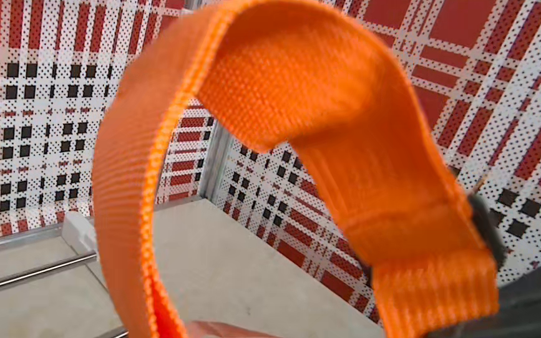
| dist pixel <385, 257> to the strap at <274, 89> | 8.0 cm |
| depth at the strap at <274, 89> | 13.6 cm |
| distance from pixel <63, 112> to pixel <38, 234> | 21.6 cm |
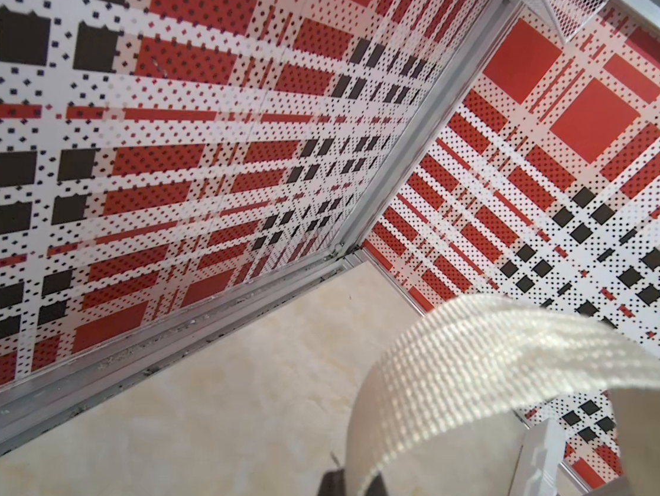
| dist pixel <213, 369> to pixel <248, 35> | 27.3 cm |
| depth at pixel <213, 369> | 38.7 cm |
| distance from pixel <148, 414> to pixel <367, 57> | 35.6 cm |
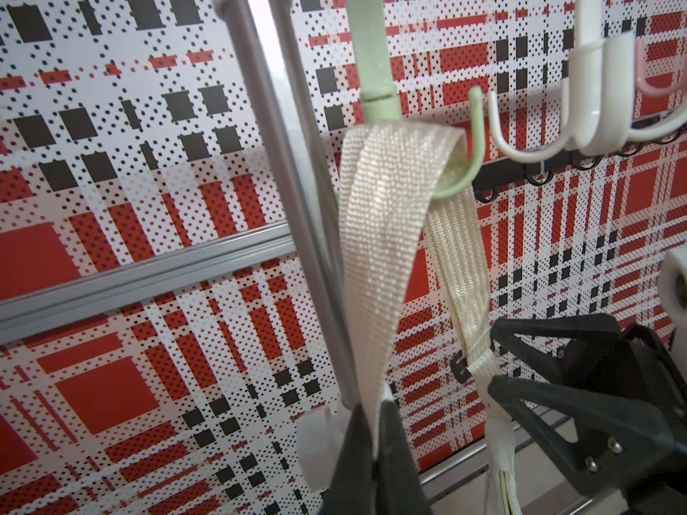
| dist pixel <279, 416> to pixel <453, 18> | 51.6 cm |
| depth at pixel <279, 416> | 41.2 cm |
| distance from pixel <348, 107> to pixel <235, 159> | 12.9 cm |
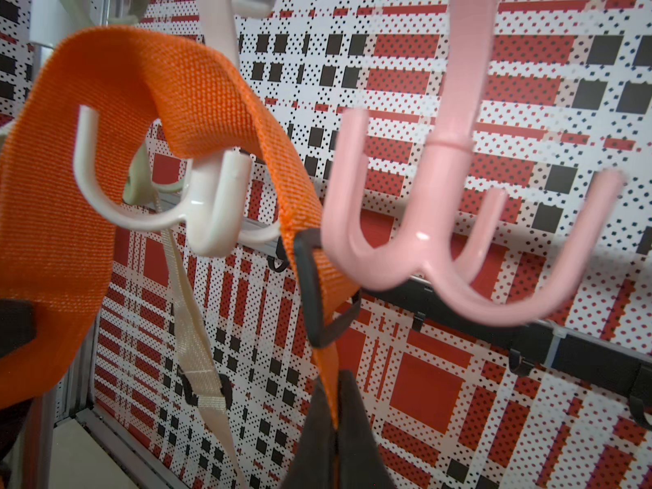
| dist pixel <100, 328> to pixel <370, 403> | 58.4 cm |
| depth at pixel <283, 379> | 41.1 cm |
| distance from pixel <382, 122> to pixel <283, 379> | 35.6 cm |
